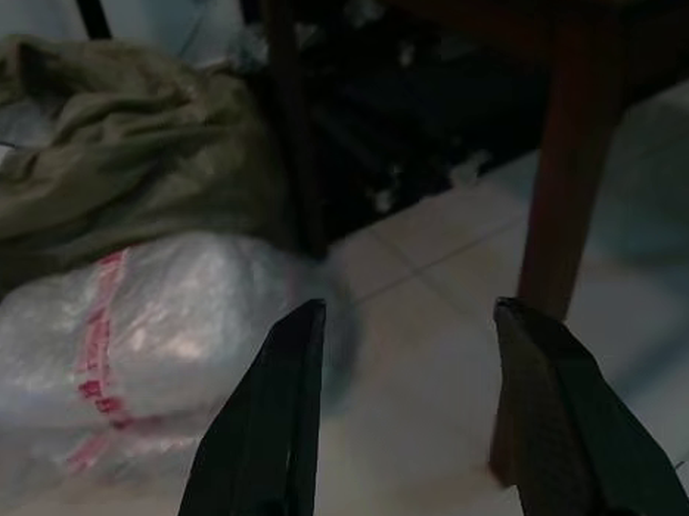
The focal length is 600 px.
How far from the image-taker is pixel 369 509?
0.856 meters

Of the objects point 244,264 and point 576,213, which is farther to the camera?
point 244,264

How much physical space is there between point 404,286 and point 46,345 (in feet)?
2.085

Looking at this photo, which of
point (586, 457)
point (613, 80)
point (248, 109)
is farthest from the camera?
point (248, 109)

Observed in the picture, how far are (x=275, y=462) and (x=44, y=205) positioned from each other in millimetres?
877

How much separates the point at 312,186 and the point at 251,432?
106.3 cm

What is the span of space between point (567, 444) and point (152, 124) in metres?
0.918

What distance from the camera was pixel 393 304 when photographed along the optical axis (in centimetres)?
114.7

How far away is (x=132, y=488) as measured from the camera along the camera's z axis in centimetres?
91.1

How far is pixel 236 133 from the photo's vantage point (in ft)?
3.181

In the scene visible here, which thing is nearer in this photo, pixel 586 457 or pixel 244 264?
pixel 586 457

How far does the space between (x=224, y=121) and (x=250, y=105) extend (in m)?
0.066

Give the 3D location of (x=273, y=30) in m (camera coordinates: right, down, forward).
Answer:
(-0.113, -0.367, 0.957)

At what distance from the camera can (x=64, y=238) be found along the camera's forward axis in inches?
35.61

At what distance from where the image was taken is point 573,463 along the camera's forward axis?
0.245 feet

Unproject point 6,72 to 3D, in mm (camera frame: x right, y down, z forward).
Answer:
(-562, -309, 993)

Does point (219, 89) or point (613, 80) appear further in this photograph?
point (219, 89)

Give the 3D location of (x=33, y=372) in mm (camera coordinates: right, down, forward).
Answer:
(-418, 153, 813)

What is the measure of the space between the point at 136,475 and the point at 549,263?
67.5cm

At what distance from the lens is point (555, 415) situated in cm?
8.1

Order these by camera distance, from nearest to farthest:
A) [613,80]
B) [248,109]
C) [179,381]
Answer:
1. [613,80]
2. [179,381]
3. [248,109]

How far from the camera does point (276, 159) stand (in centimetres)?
106.0

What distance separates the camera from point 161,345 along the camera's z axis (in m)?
0.790
